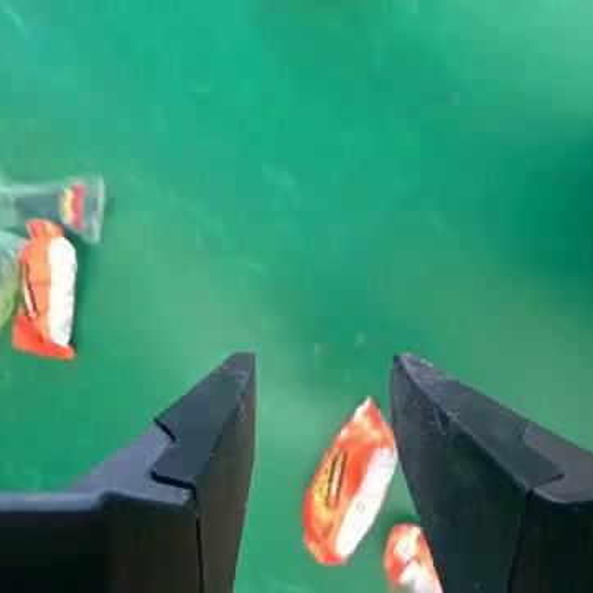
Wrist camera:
**Question:** With the camera at the origin and axes x right, y down, z forward, what are the coordinates of the orange candy in m?
**Answer:** (0.026, 0.094, 0.271)

